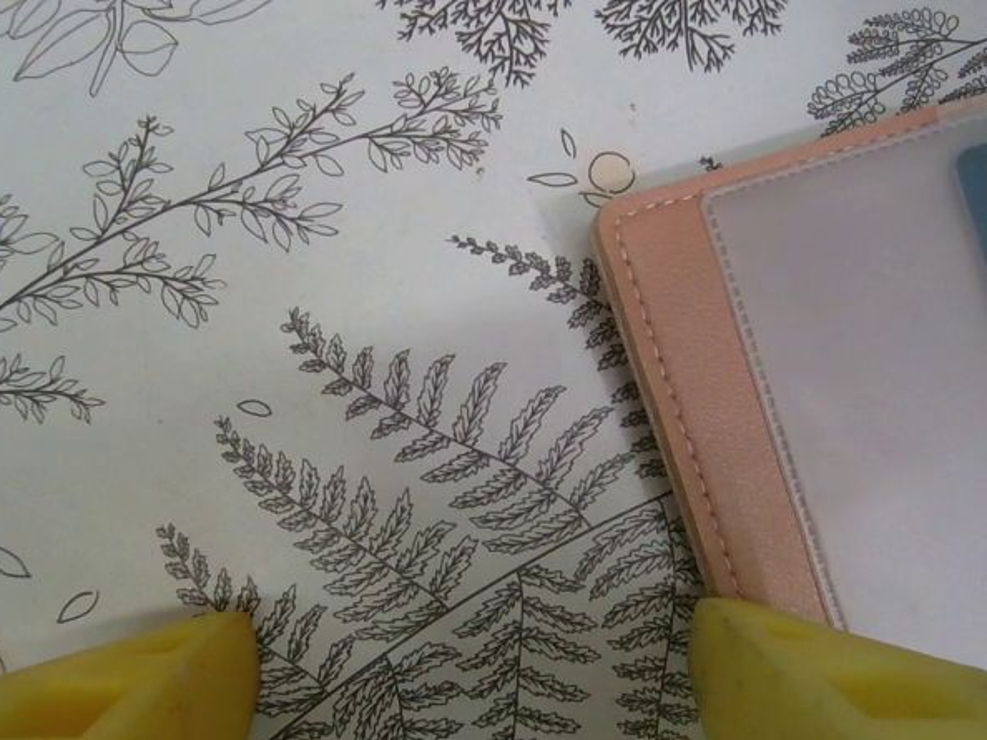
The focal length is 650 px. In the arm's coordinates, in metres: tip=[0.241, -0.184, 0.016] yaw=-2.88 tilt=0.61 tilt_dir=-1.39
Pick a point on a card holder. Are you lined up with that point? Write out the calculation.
Card holder: pixel (672, 333)
Where the gripper would land if lowered straight down: (472, 633)
Error right in the picture ≈ 0.030 m
Error up in the picture ≈ 0.044 m
Picture right, in the arm's axes = (cos(yaw), sin(yaw)) = (cos(-2.88), sin(-2.88)) = (-0.966, -0.259)
Picture up, in the arm's axes = (-sin(yaw), cos(yaw)) = (0.259, -0.966)
Move = error right × picture right + error up × picture up = 0.030 × (-0.966, -0.259) + 0.044 × (0.259, -0.966) = (-0.018, -0.050) m
New position = tip + move = (0.241, -0.184) + (-0.018, -0.050) = (0.223, -0.234) m
Distance to move = √((-0.018)² + (-0.050)²) = 0.053 m
Lined up (within 0.02 m)? 0.053 ≥ 0.02, so no
